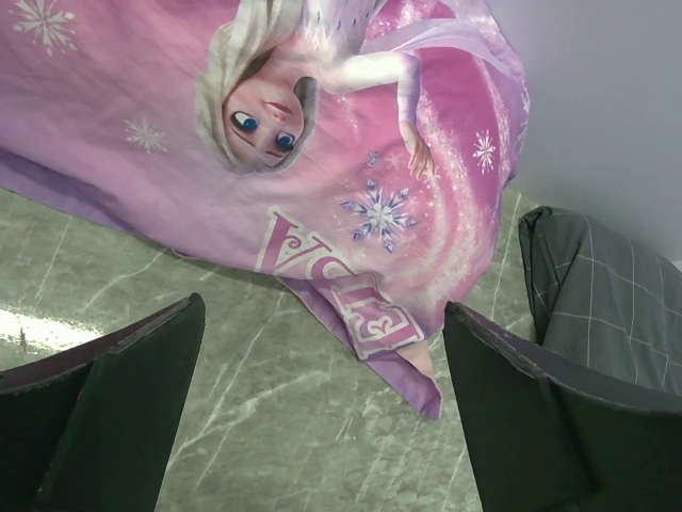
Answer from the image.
Estimate depth: the spot at (647, 227). Measure in cm. Number only.
Answer: 75.3
Need the farther of the spot at (500, 312) and the spot at (78, 83) from the camera.
Answer: spot at (500, 312)
Of the spot at (674, 307) and the spot at (208, 133), which is a longer way from the camera?
Answer: spot at (674, 307)
what depth is the spot at (230, 27) at
Measure in cm. Number only.
Answer: 28.8
